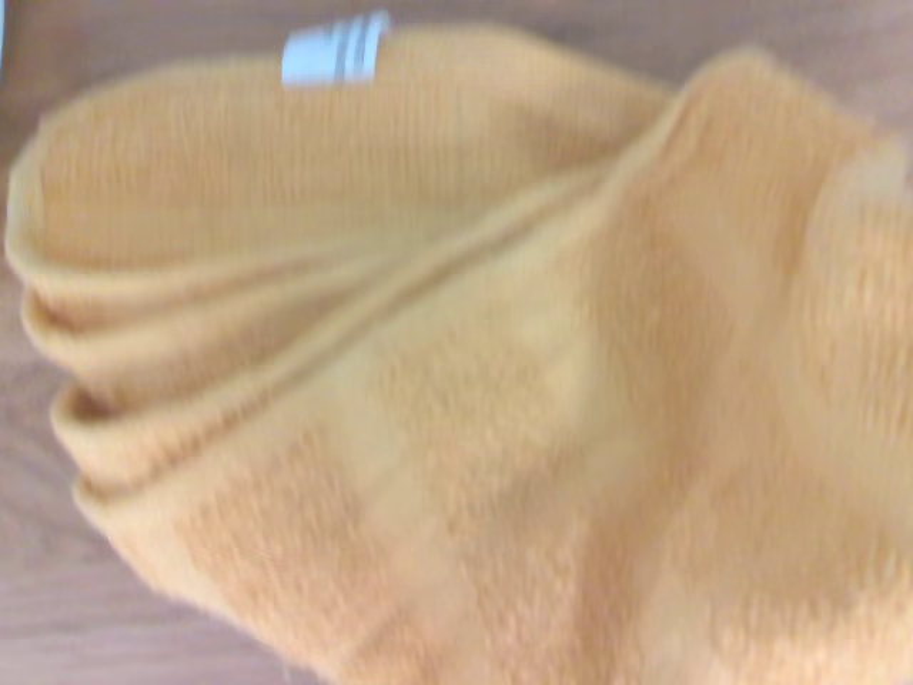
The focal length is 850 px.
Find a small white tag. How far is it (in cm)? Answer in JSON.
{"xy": [335, 49], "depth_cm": 21.3}
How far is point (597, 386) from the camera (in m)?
0.187
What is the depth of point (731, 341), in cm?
18.5
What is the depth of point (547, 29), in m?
0.231
